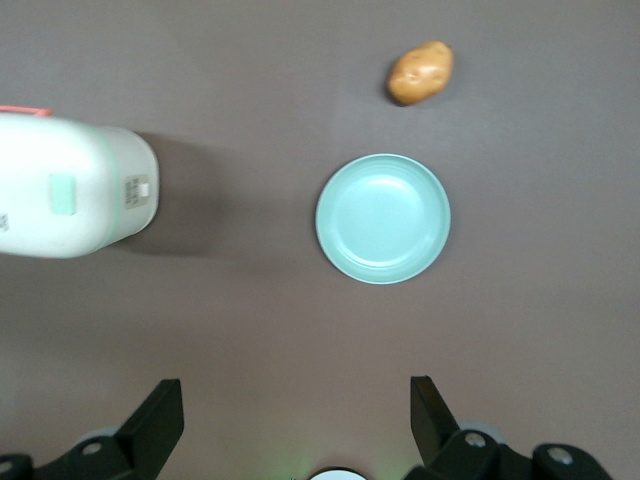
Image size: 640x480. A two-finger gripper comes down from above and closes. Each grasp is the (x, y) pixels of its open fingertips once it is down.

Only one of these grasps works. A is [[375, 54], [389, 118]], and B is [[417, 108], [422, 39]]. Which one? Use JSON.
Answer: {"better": "B", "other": "slips"}

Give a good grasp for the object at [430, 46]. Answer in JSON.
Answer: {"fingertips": [[407, 45], [430, 104]]}

